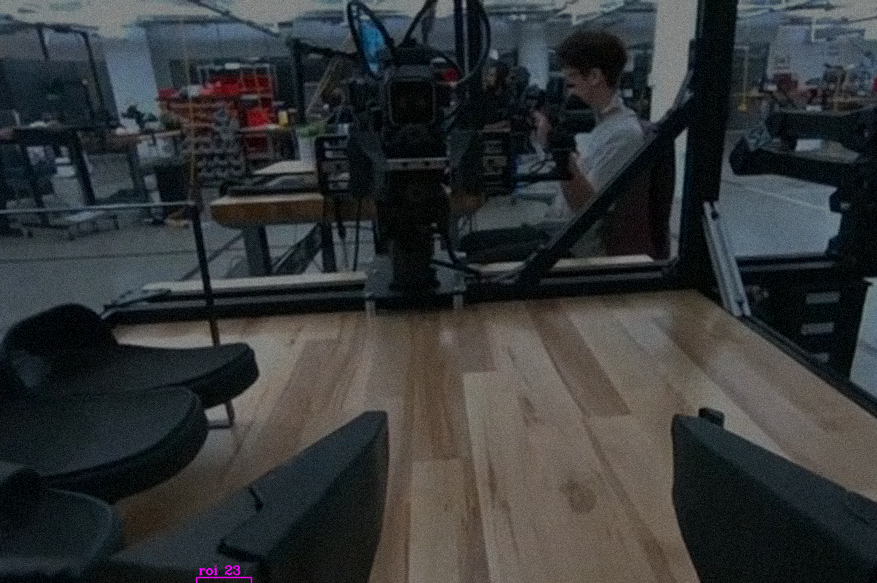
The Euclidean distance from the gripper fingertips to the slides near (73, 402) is 15.0 in.
